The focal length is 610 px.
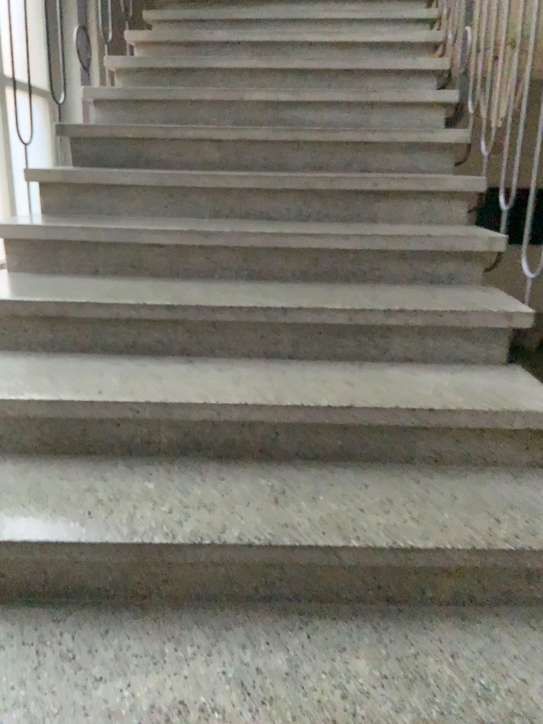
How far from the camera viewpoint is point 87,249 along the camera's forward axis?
1.95m

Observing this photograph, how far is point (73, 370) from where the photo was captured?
158 centimetres

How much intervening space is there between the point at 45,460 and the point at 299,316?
0.74 meters

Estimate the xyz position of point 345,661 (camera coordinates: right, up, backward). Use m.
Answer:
(0.13, -0.54, -1.08)

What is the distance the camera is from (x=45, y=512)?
123 centimetres

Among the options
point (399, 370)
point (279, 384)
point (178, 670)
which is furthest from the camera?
point (399, 370)

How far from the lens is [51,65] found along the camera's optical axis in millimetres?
2393

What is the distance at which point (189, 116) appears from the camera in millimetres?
2586

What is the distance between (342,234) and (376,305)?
351mm

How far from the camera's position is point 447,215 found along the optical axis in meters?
2.09

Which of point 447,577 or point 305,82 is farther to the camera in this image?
point 305,82

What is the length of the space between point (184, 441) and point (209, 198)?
3.54 feet

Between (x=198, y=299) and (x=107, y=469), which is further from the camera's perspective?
(x=198, y=299)

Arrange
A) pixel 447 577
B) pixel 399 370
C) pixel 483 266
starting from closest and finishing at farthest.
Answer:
pixel 447 577 < pixel 399 370 < pixel 483 266

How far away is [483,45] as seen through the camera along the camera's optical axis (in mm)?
2227

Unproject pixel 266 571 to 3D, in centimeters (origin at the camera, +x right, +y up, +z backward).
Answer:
(-1, -42, -119)

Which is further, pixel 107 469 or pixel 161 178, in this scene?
pixel 161 178

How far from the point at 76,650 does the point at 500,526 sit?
0.84 metres

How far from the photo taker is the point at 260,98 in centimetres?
270

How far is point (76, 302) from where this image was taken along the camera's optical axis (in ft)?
5.43

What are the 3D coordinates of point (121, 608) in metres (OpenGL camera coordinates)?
(-0.29, -0.50, -1.20)

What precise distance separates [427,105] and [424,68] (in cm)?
27

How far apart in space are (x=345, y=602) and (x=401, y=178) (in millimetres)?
1464
